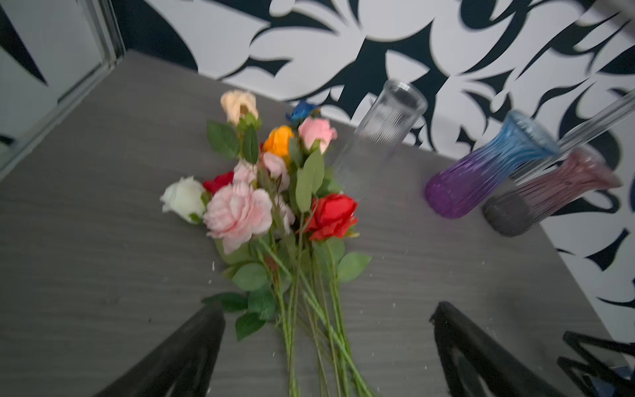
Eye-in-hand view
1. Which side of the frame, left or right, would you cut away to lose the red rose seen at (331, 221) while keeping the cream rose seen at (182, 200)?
right
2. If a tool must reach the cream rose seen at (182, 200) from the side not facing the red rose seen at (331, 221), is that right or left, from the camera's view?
left
